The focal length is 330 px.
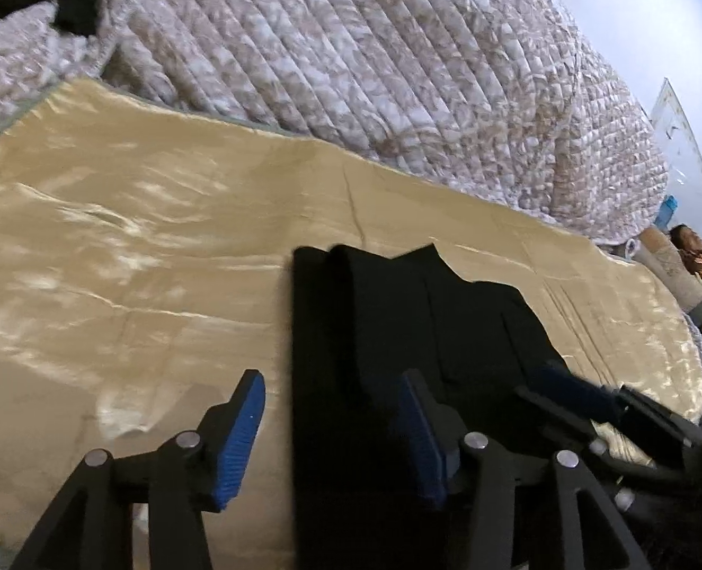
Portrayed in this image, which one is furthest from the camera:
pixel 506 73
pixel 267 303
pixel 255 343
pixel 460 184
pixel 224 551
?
pixel 460 184

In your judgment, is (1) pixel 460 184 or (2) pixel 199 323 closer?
(2) pixel 199 323

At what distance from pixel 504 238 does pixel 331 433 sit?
1.269 ft

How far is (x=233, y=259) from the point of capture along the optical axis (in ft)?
0.695

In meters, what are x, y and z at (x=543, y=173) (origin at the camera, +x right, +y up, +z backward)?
(0.396, 0.227, -0.554)

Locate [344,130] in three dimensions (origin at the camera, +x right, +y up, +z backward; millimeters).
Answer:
(-7, 228, -441)

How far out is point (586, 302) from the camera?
14.88 inches

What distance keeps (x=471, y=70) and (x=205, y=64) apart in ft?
1.298

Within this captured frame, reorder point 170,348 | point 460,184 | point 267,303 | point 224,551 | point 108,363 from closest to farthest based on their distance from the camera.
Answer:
1. point 224,551
2. point 108,363
3. point 170,348
4. point 267,303
5. point 460,184

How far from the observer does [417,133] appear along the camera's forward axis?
45.9 centimetres

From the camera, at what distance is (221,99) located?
1.239 feet

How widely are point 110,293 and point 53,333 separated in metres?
0.046

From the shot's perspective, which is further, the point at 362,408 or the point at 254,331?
the point at 254,331

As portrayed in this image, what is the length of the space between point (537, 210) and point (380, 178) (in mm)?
434

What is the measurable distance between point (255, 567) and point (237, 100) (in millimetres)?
492

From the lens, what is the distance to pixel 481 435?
7.5 centimetres

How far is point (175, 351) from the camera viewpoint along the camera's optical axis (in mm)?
146

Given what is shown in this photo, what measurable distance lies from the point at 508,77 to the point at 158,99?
0.533 m

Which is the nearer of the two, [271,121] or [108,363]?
[108,363]

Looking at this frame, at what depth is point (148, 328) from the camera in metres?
0.149

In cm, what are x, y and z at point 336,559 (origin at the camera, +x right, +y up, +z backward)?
(-0.3, -10.6, -9.3)

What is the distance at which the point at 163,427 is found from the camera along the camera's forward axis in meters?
0.114

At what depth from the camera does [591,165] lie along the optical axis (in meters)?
0.554
